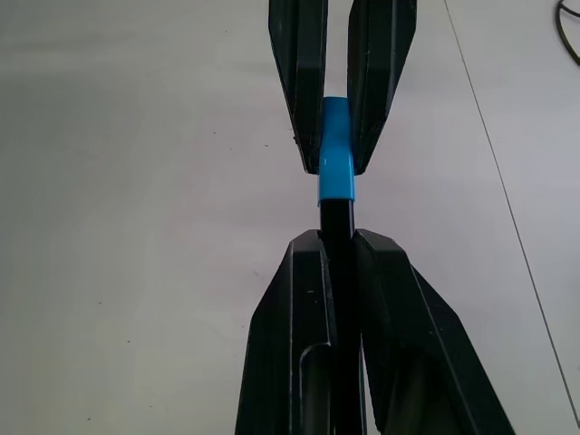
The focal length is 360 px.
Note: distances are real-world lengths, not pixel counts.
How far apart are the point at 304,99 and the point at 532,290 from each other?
234 millimetres

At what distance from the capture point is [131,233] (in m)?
0.20

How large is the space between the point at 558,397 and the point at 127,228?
10.82 inches

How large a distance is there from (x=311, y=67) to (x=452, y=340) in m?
0.07

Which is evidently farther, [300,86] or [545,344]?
[545,344]

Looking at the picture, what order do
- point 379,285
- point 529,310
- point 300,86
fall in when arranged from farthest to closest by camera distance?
point 529,310 > point 300,86 > point 379,285

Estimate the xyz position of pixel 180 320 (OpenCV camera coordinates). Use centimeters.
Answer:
(-5.4, 5.4, 18.5)

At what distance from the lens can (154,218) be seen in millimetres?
205

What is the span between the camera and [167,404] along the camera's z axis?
169mm

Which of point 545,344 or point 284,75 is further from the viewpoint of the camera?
point 545,344

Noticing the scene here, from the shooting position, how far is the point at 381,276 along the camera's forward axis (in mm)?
69

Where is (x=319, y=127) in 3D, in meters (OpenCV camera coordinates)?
(0.009, -0.025, 0.098)

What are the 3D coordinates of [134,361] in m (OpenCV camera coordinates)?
(-0.074, 0.070, 0.173)

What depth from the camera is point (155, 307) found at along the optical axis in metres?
0.18

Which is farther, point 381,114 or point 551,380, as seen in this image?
point 551,380

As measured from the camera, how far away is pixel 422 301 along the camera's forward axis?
6.6 cm

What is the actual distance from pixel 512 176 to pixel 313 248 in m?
0.27

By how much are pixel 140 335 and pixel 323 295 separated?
144 mm

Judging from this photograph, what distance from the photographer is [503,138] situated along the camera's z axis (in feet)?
0.96

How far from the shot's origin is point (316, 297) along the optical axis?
0.07 meters

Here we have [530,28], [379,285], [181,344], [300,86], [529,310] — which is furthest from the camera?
[530,28]

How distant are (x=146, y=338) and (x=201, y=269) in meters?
0.04

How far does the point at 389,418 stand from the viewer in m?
0.07
